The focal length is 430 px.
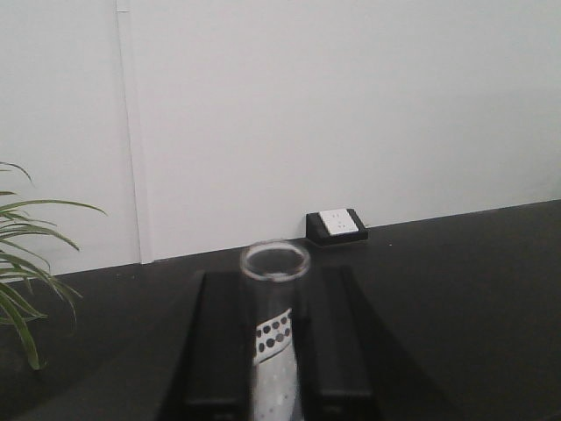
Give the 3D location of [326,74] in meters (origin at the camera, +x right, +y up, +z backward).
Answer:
(0.145, 0.306, -1.118)

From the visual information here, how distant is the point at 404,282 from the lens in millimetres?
896

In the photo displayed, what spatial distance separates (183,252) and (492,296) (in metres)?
0.681

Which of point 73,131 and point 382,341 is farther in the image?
point 73,131

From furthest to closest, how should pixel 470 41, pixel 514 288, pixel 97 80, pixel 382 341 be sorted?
pixel 470 41 → pixel 97 80 → pixel 514 288 → pixel 382 341

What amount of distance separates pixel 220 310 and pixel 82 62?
3.085 feet

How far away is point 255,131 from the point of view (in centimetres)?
107.7

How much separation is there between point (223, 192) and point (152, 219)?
7.15 inches

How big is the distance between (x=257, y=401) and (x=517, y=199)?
1619 mm

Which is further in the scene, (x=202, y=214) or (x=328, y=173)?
(x=328, y=173)

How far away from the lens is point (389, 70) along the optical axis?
1187 millimetres

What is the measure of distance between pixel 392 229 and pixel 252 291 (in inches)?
47.32

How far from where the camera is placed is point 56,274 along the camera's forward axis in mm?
959

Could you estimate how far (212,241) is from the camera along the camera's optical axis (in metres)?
1.092

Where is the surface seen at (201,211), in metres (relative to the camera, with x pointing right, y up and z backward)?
(-0.170, -0.047, -1.065)

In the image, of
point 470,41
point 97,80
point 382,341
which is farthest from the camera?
point 470,41

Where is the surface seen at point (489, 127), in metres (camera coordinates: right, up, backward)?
(0.683, 0.203, -1.360)

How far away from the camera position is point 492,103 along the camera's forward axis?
1343 mm

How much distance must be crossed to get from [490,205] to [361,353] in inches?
60.03

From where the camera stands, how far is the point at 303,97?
1.108 metres

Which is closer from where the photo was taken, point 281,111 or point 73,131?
point 73,131

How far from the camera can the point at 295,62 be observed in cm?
108.1

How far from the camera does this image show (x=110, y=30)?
0.911 meters
